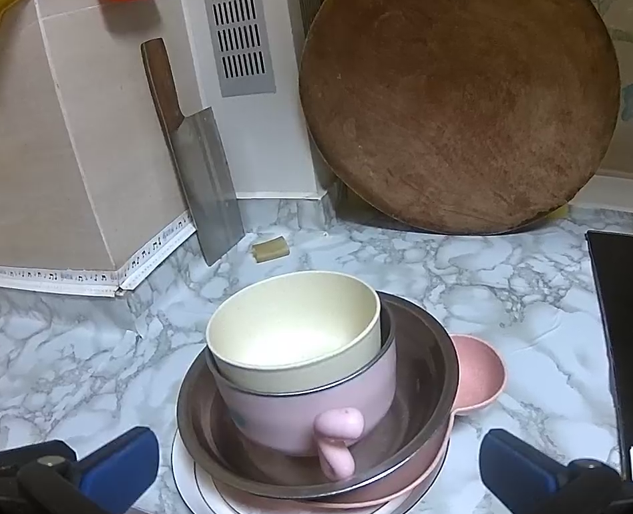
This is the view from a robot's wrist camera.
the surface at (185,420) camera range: 322 mm
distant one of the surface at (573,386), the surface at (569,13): the surface at (569,13)
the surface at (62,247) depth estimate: 540 mm
